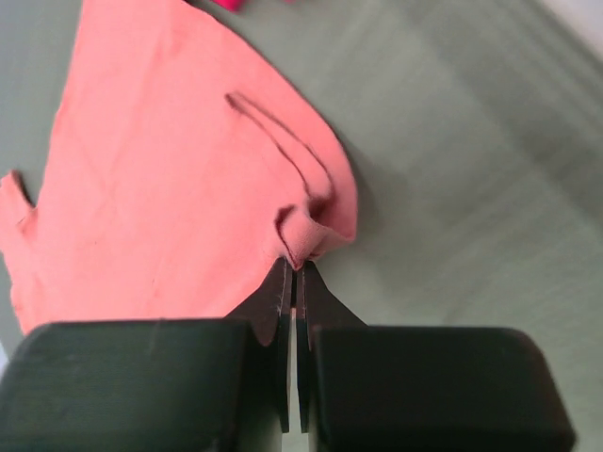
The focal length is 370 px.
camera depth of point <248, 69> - 8.3 inches
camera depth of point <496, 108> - 5.7 inches
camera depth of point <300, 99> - 7.8 inches
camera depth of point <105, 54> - 11.3 inches
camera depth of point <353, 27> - 6.9 inches
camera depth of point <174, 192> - 10.0 inches
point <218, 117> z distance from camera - 8.8 inches
